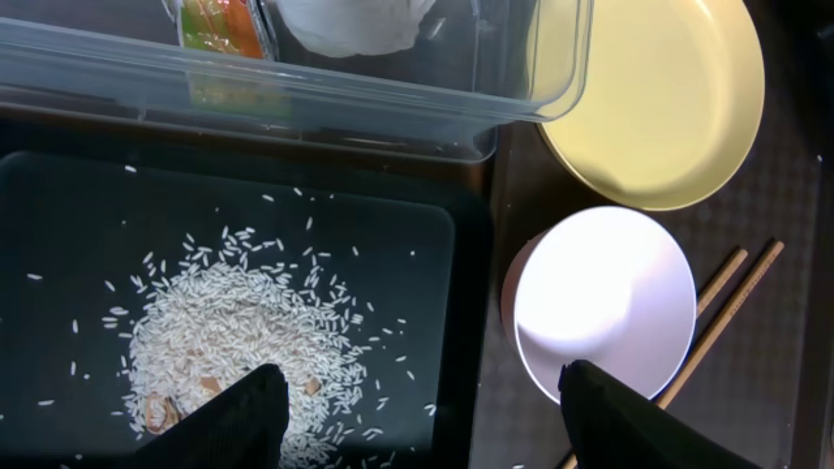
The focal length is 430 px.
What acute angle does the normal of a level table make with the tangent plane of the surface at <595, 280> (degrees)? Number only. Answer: 78
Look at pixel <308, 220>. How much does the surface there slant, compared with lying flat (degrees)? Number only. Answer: 0
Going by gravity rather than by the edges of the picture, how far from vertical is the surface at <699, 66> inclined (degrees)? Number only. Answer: 84
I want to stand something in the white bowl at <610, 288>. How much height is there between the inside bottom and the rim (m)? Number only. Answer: 0.04
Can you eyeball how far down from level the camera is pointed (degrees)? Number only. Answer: 77
